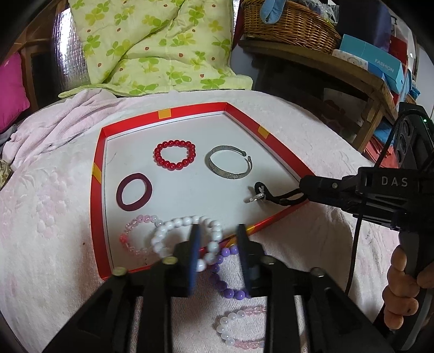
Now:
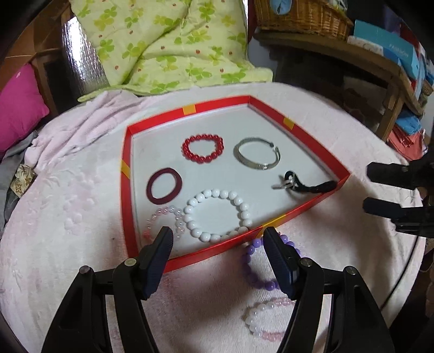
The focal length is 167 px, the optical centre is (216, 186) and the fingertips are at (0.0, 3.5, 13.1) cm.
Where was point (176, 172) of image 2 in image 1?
[147, 178]
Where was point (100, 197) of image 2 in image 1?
[72, 200]
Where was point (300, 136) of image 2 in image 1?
[274, 146]
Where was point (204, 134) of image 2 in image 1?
[177, 140]
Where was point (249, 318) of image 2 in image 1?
[220, 326]
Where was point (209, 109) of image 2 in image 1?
[184, 114]
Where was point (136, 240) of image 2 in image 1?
[105, 246]
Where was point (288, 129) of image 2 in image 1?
[262, 138]
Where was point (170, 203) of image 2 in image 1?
[140, 210]
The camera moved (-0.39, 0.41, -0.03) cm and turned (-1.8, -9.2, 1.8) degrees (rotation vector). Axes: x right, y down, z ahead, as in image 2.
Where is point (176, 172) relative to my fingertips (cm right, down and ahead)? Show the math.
Same point in image 1: (147, 178)
Lens distortion: small
Without the rotation = (147, 178) rotated by (1.8, 9.2, -1.8) degrees = (176, 175)
Parallax in y = 175 - 172 = 3 px, too small to triangulate
Estimated depth: about 20.9 cm
Right of the camera = (x - centre x) * depth / focal length = (176 - 216) * 20.9 / 167 = -5.0 cm
Down from the camera = (y - centre y) * depth / focal length = (172 - 186) * 20.9 / 167 = -1.8 cm
From the fingertips = (right, down, depth) - fingertips = (-5.0, -1.8, 20.9) - (0.0, 3.5, 13.1) = (-5.0, -5.3, 7.8) cm
Between the fingers? no
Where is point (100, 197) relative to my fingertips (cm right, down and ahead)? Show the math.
Same point in image 1: (72, 200)
Lens distortion: too large to triangulate
Estimated depth: about 20.1 cm
Right of the camera: about -17.0 cm
Down from the camera: about 1.6 cm
From the fingertips = (right, down, depth) - fingertips = (-17.0, 1.6, 20.1) - (0.0, 3.5, 13.1) = (-17.0, -1.9, 7.0) cm
Between the fingers? no
